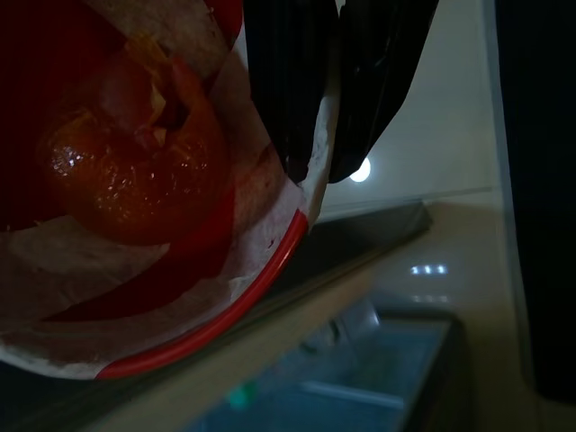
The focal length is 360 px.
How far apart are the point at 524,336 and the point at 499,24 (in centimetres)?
60.6

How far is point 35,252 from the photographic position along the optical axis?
126 mm

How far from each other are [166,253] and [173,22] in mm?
84

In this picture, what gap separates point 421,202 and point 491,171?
0.147 metres

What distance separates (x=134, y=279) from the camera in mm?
134

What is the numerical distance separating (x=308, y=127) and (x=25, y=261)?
0.113m

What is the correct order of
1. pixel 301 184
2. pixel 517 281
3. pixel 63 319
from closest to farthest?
pixel 301 184 < pixel 63 319 < pixel 517 281

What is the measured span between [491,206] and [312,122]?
753 mm

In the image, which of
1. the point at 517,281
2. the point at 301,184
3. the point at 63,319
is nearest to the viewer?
the point at 301,184

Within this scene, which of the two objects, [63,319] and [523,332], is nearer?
[63,319]

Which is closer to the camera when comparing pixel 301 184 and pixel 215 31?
pixel 301 184

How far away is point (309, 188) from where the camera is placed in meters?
0.080

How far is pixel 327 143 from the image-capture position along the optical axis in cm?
7.5

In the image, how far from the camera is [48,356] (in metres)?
0.092

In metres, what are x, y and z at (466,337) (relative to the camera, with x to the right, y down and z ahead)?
(0.384, 0.249, 0.766)

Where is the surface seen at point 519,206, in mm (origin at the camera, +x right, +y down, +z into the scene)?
(447, -29, 686)

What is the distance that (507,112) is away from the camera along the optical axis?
67.3 cm

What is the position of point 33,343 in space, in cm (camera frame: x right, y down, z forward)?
(-6.9, 3.3, 9.6)

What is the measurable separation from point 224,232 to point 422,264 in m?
0.743

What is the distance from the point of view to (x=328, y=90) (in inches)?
2.79

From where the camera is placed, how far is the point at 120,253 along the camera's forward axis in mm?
134

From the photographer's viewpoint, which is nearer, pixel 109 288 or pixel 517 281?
pixel 109 288

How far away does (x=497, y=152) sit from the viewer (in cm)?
69.2
